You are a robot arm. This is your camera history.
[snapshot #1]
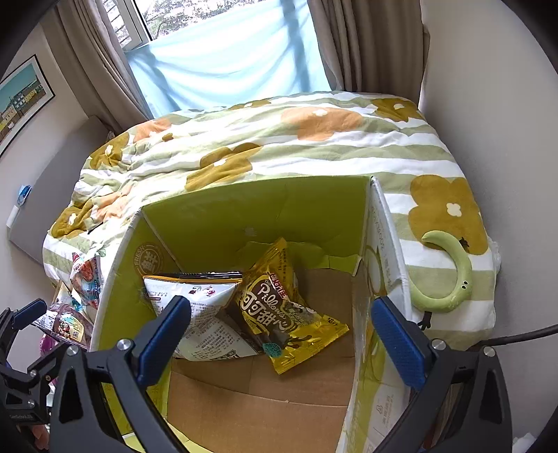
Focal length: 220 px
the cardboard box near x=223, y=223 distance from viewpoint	0.23 meters
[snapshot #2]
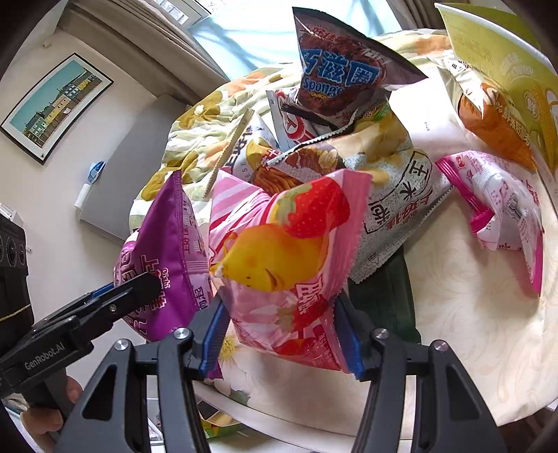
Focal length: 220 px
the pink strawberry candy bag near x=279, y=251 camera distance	0.08 meters
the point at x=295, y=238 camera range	0.08 meters
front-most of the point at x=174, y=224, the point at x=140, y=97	the point at x=174, y=224
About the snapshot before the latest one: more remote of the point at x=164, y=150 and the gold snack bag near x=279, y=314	the point at x=164, y=150
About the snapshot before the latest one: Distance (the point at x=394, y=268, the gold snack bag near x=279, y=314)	0.12 meters
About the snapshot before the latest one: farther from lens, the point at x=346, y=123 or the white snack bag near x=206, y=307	the point at x=346, y=123
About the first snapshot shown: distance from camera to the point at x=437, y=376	0.05 meters
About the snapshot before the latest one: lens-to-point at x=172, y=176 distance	0.81 meters
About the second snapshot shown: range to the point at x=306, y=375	0.14 meters
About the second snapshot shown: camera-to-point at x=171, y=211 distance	0.13 meters
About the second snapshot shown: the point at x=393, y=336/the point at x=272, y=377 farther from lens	the point at x=272, y=377
